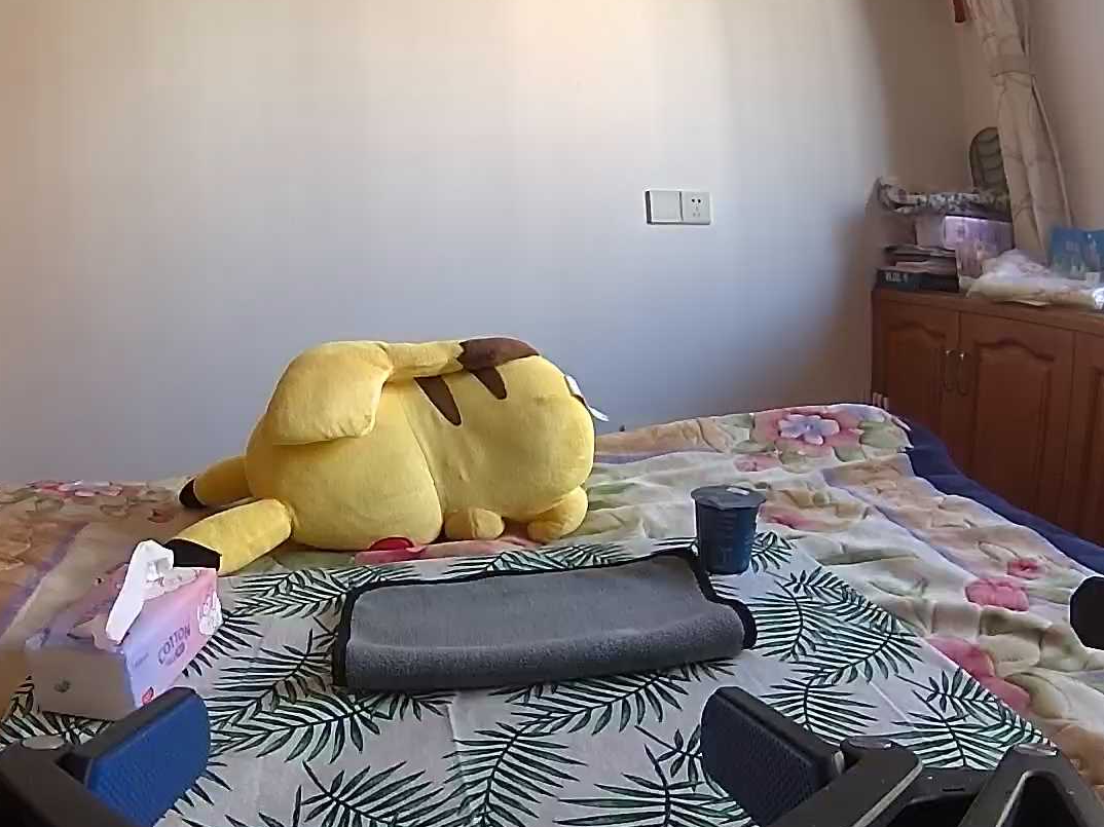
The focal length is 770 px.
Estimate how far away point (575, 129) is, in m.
1.65
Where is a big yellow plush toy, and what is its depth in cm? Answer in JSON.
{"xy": [421, 443], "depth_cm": 80.9}
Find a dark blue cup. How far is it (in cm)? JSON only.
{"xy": [724, 513], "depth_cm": 63.9}
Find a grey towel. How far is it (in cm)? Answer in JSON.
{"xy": [645, 614], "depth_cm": 54.9}
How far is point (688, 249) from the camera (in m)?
1.76
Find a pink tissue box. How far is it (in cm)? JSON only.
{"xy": [79, 679], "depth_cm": 45.6}
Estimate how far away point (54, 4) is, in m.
1.40
